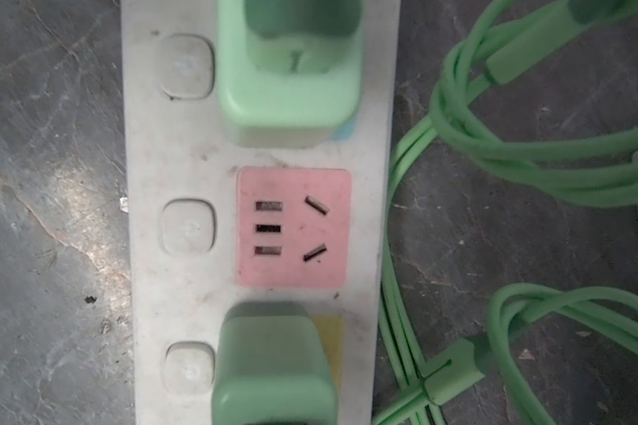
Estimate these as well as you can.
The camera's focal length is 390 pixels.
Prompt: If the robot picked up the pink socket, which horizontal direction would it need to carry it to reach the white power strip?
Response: left

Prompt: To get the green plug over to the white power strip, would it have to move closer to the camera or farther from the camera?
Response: farther

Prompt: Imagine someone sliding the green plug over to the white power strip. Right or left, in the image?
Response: left

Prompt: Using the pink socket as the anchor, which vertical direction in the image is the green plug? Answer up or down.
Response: down

